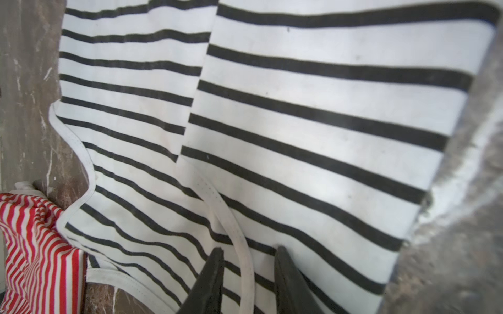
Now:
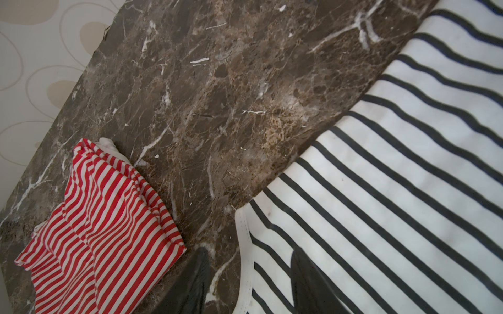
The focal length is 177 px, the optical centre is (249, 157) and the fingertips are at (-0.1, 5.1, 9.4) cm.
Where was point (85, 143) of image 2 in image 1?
out of view
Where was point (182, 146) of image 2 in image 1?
[63, 160]
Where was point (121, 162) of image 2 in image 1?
[27, 196]
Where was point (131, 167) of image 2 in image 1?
[39, 197]
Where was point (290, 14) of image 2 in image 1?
out of view
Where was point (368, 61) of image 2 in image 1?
out of view
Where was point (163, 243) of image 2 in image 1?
[60, 253]
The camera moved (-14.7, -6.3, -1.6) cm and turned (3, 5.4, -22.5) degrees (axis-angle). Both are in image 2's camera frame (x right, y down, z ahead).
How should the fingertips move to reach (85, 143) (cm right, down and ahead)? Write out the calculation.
Match in image 1: out of view, so can't triangulate
Depth ~ 20.1 cm
Right of the camera = (x - centre x) * depth / focal length = (85 - 249) * 20.1 / 177 = -18.6 cm
Down from the camera = (y - centre y) * depth / focal length = (143 - 157) * 20.1 / 177 = -1.6 cm
From the fingertips = (right, down, depth) - fingertips = (-18.6, -1.6, 20.1) - (-0.1, 5.1, 9.4) = (-18.5, -6.7, 10.7) cm
Between the fingers? no
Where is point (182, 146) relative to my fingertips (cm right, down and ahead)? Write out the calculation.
Match in image 1: (63, 160)
Lens distortion: small
With the camera's turn undone = (63, 160) rotated by (-3, -5.4, 22.5) degrees = (39, 88)
Disparity in x = 39 - 182 = -143 px
Pixels from centre = 39 - 249 = -210 px
Depth = (focal length * move right - pixels from centre * move ahead) / disparity = (177 * (-14.7) - (-210) * (-1.6)) / (-143) = (-2601.9 - 336) / (-143) = -2937.9 / (-143) = 20.5 cm
Right of the camera ~ -7.8 cm
Down from the camera ~ -1.1 cm
From the fingertips = (right, down, depth) - fingertips = (-7.8, -1.1, 20.5) - (-0.1, 5.1, 9.4) = (-7.7, -6.2, 11.1) cm
Between the fingers? no
